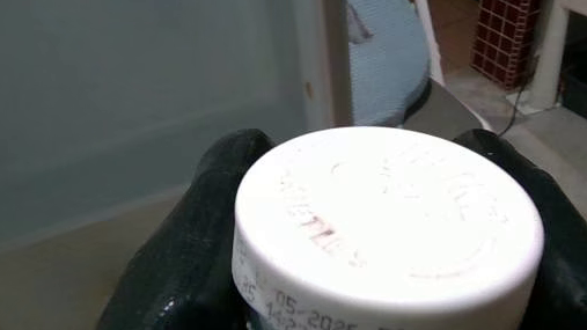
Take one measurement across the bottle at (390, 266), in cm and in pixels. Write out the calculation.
Real span ≈ 3.8 cm
Edges: (232, 266), (538, 266)
Span in pixels = 538 − 232 = 306 px
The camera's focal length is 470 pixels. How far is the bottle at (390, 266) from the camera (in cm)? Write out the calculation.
Distance from the camera = focal length × real span / span in pixels = 470 × 3.8 / 306 = 5.8 cm
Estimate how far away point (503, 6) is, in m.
1.297
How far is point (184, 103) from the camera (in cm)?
35.9
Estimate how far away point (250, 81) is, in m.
0.371
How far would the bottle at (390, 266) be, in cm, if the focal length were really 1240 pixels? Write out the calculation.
Distance from the camera = focal length × real span / span in pixels = 1240 × 3.8 / 306 = 15.4 cm
